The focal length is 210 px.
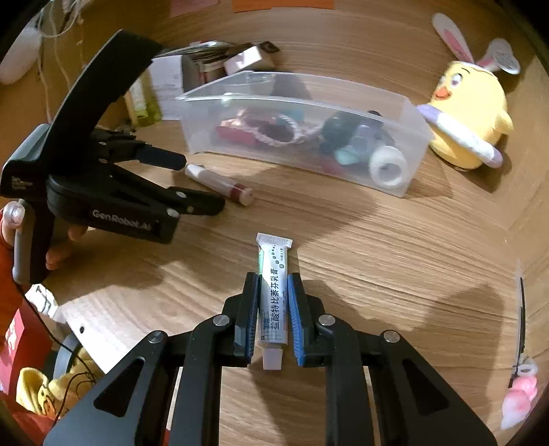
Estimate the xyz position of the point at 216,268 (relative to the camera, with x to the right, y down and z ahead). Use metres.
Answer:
(-0.037, 0.028, 0.141)

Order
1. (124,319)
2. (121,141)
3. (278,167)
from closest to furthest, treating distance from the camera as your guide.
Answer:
(124,319) < (121,141) < (278,167)

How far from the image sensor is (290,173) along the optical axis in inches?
8.20

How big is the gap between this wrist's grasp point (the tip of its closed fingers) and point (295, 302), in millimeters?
41

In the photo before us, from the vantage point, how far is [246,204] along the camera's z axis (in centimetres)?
17.7

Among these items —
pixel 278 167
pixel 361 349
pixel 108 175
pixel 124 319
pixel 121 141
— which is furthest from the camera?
pixel 278 167

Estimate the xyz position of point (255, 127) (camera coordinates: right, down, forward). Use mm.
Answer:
(-15, -98, 191)

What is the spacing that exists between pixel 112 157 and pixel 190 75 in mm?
261

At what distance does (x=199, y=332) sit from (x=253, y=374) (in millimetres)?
53

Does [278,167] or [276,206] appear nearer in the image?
[276,206]

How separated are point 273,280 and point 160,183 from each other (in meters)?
0.17

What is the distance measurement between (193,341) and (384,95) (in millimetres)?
340

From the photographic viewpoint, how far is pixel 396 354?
0.05 meters

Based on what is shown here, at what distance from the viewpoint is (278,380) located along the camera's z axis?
92 mm

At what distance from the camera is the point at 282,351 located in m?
0.10

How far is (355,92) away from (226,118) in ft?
0.64

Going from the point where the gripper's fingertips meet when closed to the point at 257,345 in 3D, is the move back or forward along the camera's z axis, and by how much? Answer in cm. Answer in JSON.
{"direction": "back", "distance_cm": 2.4}

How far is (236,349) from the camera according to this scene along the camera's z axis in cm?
6.4

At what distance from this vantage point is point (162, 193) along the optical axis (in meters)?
0.12

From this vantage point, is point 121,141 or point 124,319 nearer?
point 124,319

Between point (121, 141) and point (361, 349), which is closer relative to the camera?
point (361, 349)

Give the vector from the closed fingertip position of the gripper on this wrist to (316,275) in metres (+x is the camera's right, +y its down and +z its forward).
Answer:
(0.029, -0.005, 0.005)

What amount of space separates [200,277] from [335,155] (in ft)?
0.51

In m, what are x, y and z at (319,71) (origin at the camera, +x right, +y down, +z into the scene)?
(0.095, -0.304, 0.321)

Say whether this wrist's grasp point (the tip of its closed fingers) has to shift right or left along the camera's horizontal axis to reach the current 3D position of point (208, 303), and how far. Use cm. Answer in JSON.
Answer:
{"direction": "left", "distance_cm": 4.0}

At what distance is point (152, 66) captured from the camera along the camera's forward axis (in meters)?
0.27

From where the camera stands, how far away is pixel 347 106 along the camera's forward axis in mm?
265
